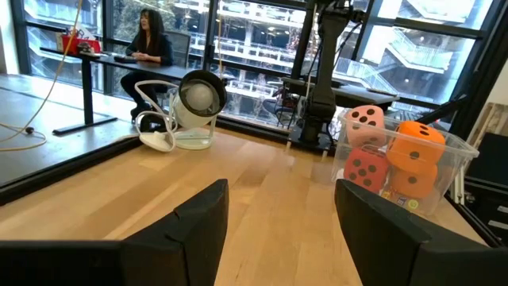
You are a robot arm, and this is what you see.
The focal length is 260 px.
Query: State the distance between the gripper fingertips and the pink die near (x=363, y=135). I need it in metres.
Result: Roughly 0.434 metres.
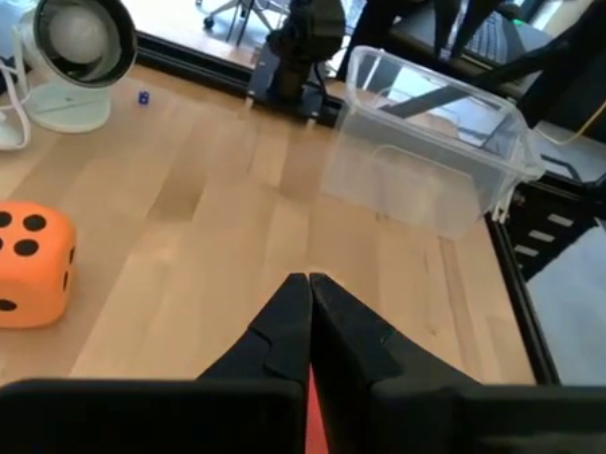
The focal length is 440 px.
Query: State the distance between the gripper fingertips and the orange die near (x=8, y=270). I need it in metres.
Result: Roughly 0.287 metres.
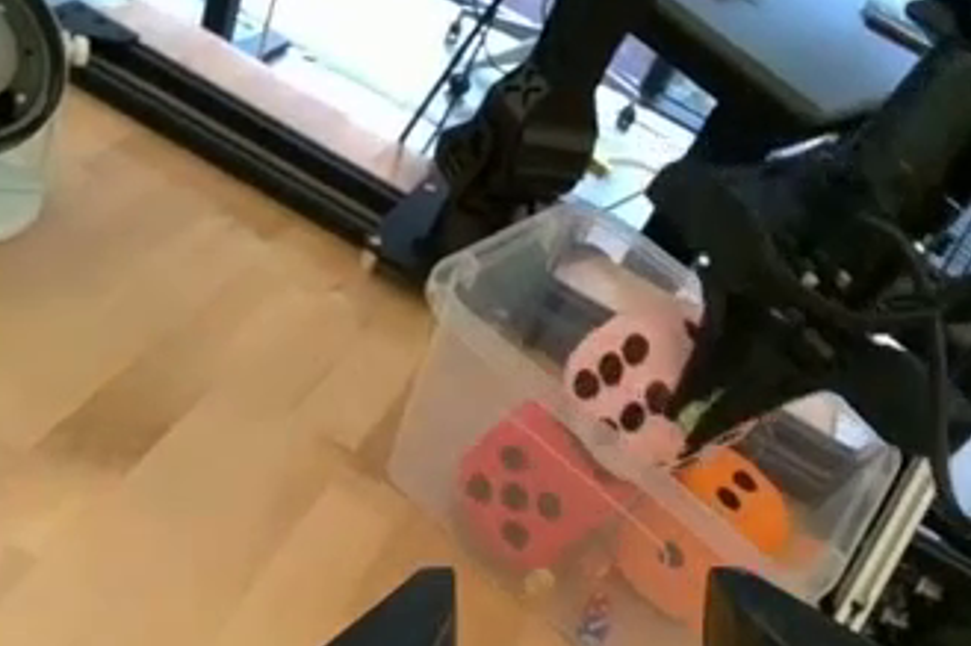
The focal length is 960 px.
Query: State the distance between the gripper fingertips and the pink die near (x=630, y=358). I need it in metres.
Result: Roughly 0.444 metres.
